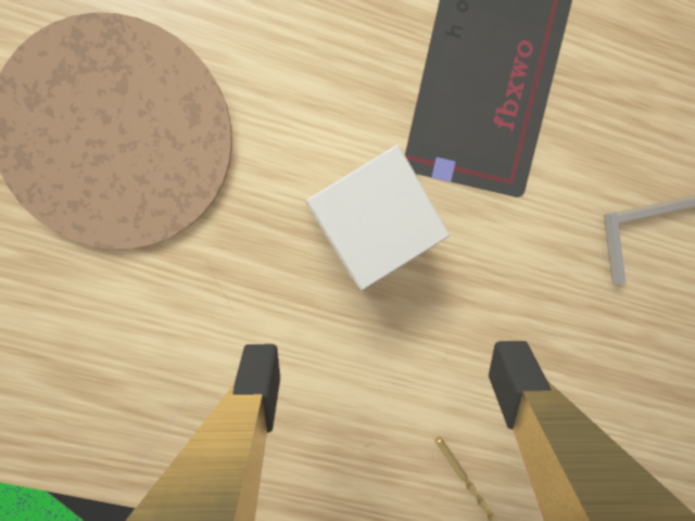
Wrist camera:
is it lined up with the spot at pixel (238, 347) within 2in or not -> no
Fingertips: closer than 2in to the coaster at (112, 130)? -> no
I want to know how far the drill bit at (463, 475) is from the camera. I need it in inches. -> approx. 8.1in
